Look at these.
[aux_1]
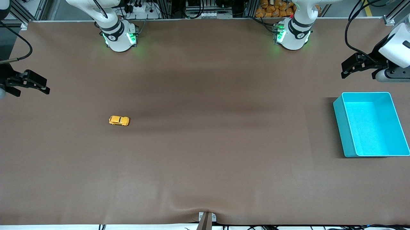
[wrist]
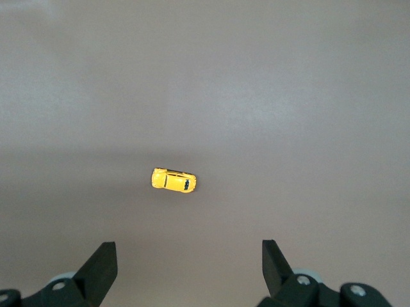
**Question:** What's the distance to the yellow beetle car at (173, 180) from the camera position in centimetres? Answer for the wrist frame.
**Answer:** 57.4 cm.

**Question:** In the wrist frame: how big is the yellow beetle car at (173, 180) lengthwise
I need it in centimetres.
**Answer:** 10.8 cm.

